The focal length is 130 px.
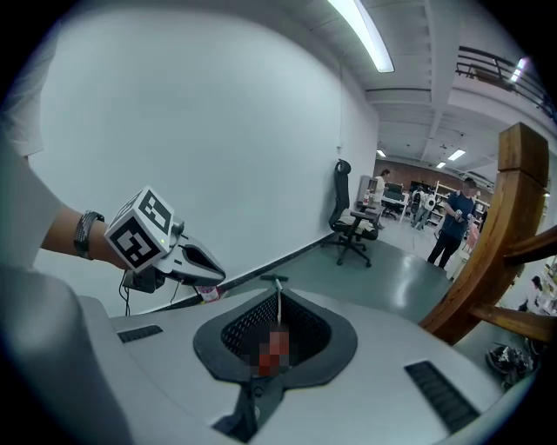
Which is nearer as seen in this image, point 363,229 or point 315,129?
point 315,129

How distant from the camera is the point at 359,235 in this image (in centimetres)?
127.6

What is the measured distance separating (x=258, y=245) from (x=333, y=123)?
4.907 feet

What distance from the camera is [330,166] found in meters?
1.38

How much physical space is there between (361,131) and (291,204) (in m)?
1.82

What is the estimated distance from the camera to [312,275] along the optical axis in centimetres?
127.5

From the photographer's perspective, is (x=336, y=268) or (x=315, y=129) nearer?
(x=315, y=129)

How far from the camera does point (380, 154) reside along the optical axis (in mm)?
4301

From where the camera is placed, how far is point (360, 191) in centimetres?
219.8

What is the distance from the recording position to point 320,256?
157.5cm

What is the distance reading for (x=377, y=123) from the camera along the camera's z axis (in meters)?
2.04

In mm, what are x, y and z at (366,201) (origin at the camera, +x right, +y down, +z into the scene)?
(1152, -300, 1548)

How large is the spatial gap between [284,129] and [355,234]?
1212mm

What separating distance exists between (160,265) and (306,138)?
1.26m

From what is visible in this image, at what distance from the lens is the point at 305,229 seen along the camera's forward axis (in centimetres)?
147.9

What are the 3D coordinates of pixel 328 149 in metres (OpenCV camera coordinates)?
(0.523, -0.804, 1.256)

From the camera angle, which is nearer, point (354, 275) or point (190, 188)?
point (190, 188)
